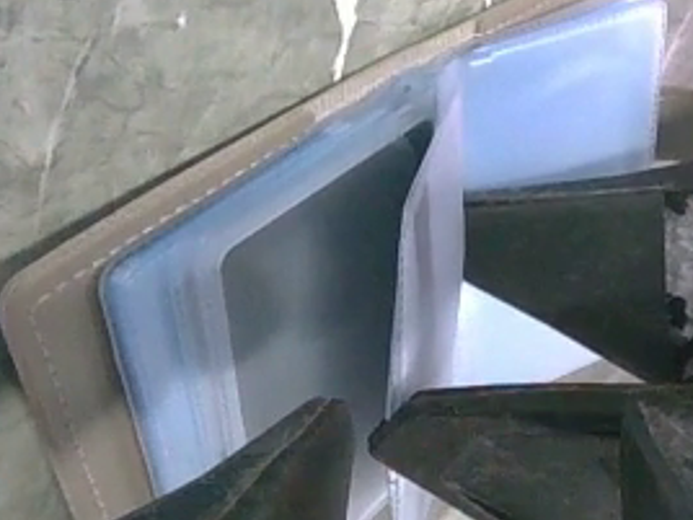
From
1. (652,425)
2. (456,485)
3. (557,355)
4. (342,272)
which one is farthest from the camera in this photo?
(557,355)

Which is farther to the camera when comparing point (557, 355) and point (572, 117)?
point (557, 355)

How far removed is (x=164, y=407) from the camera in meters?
0.175

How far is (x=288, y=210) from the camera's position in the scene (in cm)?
17.4

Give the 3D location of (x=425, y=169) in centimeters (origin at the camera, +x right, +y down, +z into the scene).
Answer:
(1.5, -1.6, 18.5)

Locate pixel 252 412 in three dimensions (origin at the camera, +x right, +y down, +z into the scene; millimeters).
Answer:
(-17, 28, 193)

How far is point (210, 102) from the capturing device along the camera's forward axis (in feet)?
0.528

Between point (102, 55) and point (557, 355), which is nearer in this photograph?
point (102, 55)

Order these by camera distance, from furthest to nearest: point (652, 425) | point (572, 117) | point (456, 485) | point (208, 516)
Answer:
point (572, 117), point (456, 485), point (652, 425), point (208, 516)

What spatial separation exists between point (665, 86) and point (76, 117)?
0.166m

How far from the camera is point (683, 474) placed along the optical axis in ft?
0.360

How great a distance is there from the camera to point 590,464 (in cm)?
15.3

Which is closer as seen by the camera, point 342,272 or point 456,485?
point 456,485

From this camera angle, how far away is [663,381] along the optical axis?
0.218 metres

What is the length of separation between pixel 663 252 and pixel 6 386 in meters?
0.123

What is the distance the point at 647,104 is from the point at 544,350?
7.0cm

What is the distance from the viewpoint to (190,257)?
164 millimetres

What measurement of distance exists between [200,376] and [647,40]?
12.0 cm

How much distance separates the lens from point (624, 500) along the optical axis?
0.462ft

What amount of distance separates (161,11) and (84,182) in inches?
1.04

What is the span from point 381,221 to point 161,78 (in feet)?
0.179

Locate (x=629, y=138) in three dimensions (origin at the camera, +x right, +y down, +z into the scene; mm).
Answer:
(65, -28, 225)

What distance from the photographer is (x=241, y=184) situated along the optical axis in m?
0.169
